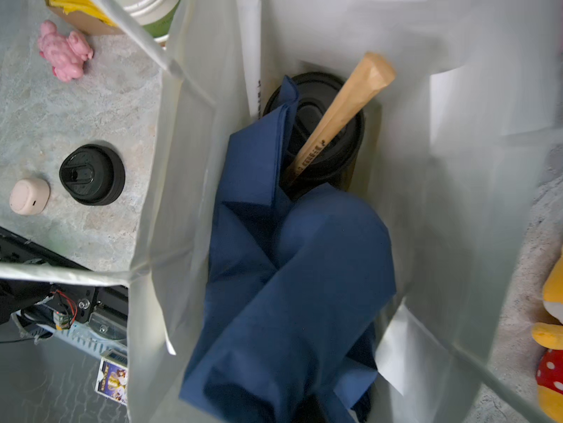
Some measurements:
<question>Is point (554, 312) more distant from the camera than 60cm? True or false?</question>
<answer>false</answer>
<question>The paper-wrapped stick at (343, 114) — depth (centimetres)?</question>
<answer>12.1cm</answer>
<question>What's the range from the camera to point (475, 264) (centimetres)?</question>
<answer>9.1cm</answer>
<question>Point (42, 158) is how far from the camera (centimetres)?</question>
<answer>38.9cm</answer>
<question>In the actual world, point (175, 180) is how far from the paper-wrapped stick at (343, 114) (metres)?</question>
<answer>0.086m</answer>
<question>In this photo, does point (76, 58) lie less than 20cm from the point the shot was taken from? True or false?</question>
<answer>false</answer>
